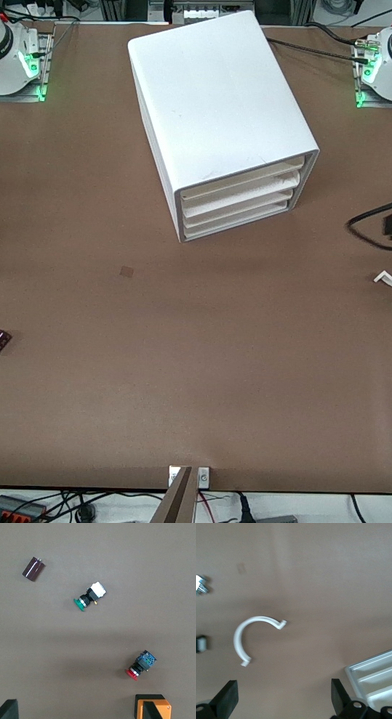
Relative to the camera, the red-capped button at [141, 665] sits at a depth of 21.3 inches.
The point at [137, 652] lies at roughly 22.2 inches from the camera.
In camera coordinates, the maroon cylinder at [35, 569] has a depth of 20.0 inches.
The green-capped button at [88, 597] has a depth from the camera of 20.5 inches.
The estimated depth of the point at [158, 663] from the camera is 22.4 inches.
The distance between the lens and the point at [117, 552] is 21.0 inches.
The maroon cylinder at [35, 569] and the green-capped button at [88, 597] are 5.6 inches apart.
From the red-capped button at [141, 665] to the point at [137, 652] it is 1.5 inches.
